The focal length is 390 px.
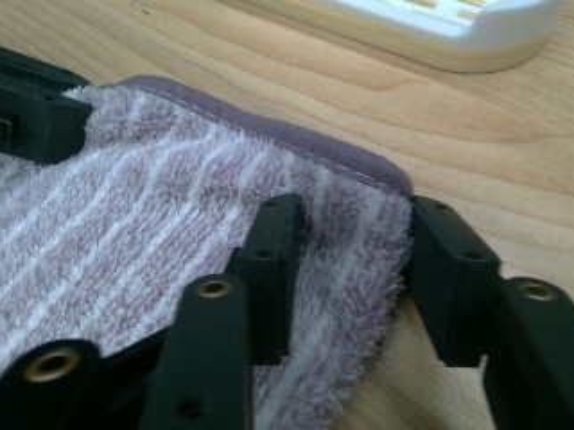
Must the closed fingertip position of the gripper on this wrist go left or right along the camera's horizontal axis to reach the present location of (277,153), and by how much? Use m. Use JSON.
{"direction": "left", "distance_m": 0.021}

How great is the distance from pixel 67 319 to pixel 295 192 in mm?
62

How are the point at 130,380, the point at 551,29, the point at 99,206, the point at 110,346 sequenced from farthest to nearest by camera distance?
1. the point at 551,29
2. the point at 99,206
3. the point at 110,346
4. the point at 130,380

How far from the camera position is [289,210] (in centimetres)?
8.8

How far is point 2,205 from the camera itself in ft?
0.398

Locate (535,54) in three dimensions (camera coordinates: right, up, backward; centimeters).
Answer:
(9.6, 6.2, -14.2)

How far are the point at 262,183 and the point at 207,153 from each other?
0.071 feet

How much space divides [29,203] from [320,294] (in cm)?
8.9

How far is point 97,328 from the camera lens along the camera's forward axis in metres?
0.095

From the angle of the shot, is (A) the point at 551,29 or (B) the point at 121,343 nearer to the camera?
(B) the point at 121,343

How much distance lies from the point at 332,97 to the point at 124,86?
7.2 cm

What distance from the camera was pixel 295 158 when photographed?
0.101m

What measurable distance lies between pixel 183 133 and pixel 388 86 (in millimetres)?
78

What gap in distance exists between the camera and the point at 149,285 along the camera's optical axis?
0.098 metres

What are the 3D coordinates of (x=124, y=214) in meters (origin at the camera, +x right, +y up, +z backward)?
(-0.044, 0.000, -0.110)

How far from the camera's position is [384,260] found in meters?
0.087

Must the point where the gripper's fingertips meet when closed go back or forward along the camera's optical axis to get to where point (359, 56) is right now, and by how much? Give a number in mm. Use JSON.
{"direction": "forward", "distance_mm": 47}

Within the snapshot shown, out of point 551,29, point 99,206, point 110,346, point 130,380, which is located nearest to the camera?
point 130,380

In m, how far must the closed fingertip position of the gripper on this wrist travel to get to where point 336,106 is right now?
0.058

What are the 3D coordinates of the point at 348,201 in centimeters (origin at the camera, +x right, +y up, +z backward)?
(1.5, 0.3, -9.2)

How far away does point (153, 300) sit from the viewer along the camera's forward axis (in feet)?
0.317

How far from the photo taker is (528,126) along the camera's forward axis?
0.415 ft

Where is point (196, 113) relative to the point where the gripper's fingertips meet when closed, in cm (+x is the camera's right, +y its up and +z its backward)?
(-4.6, 3.7, -1.0)

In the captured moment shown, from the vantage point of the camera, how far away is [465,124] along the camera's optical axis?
0.430 feet

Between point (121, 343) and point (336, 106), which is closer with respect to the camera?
point (121, 343)

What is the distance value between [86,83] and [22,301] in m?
0.082

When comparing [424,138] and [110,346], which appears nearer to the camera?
[110,346]
